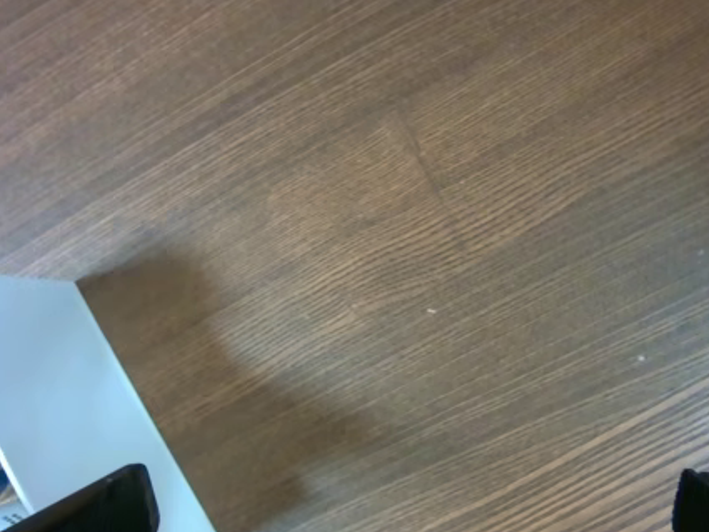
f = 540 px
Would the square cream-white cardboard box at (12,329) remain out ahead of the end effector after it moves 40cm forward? No.
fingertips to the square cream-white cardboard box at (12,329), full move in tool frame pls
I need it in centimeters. 21.3cm left, then 5.8cm down, then 16.7cm forward.
